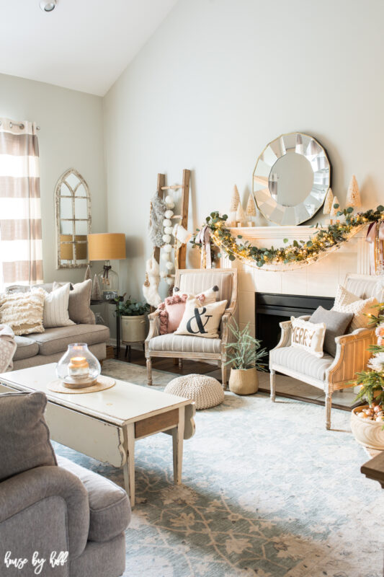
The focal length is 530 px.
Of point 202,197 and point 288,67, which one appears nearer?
point 288,67

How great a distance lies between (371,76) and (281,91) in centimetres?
83

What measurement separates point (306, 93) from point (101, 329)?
2771mm

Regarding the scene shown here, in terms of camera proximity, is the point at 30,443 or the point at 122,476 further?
the point at 122,476

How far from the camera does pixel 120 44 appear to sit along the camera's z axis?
18.3 ft

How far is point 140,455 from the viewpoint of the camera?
3.11 m

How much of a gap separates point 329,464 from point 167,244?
3.10 meters

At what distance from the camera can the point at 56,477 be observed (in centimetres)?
146

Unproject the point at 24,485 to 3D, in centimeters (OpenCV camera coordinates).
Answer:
(-45, 52, 140)

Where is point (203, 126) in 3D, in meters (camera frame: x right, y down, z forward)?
(0.11, -1.61, 5.23)

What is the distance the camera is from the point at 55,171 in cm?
583

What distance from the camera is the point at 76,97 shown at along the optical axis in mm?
5988

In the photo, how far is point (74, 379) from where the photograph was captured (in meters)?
2.91

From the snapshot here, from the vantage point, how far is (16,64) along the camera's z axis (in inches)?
209

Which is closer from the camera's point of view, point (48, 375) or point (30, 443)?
point (30, 443)

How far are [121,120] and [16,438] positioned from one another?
17.1 ft

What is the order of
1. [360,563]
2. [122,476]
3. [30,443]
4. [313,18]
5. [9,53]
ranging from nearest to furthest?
[30,443]
[360,563]
[122,476]
[313,18]
[9,53]

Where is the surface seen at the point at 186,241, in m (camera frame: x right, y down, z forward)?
(-0.06, -0.47, 5.25)

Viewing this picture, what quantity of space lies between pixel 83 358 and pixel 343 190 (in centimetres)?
253

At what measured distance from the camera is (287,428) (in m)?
3.47

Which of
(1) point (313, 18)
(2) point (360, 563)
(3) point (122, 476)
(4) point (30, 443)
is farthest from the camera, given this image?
(1) point (313, 18)

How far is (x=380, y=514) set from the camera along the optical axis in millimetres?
2375

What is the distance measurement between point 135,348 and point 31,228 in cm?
178
